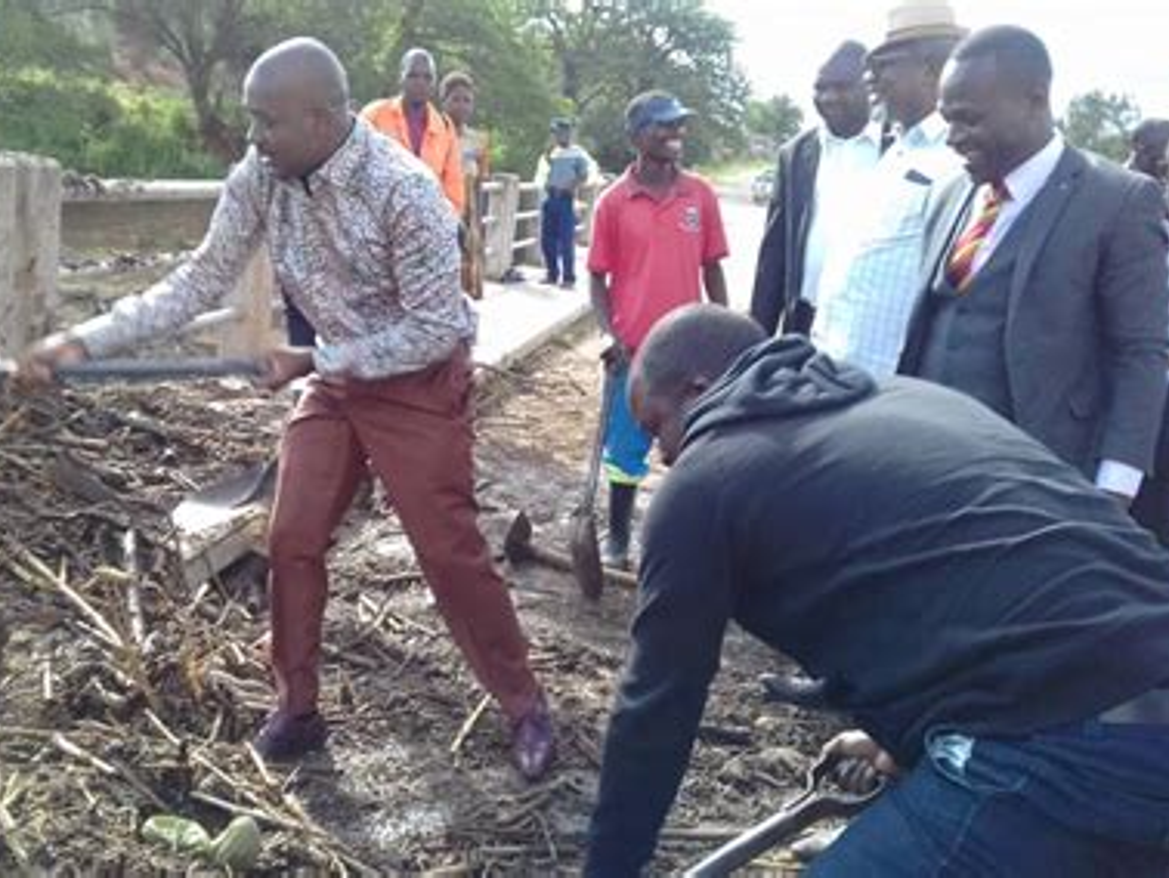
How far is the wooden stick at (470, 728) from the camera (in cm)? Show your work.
Endpoints: (489, 695), (450, 753)
Actual size ≈ 18.5 cm
Size in pixels = √((489 − 450)² + (753 − 695)²) = 70 px
Focal length ≈ 1420 px
Depth = focal length × actual size / size in pixels = 1420 × 18.5 / 70 = 375.3 cm
